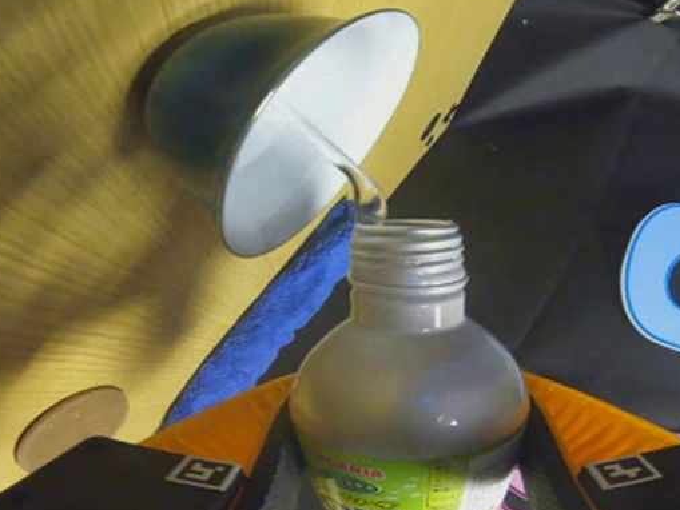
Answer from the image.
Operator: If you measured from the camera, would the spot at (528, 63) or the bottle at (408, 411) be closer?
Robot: the bottle at (408, 411)
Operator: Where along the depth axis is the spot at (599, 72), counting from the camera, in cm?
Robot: 47.5 centimetres
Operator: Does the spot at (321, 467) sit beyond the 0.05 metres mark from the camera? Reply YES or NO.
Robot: YES
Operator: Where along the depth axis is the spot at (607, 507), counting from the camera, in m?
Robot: 0.056 metres
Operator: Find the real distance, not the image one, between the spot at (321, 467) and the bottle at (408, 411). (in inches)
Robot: 1.5 inches
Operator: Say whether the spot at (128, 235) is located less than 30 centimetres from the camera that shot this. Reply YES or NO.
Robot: YES
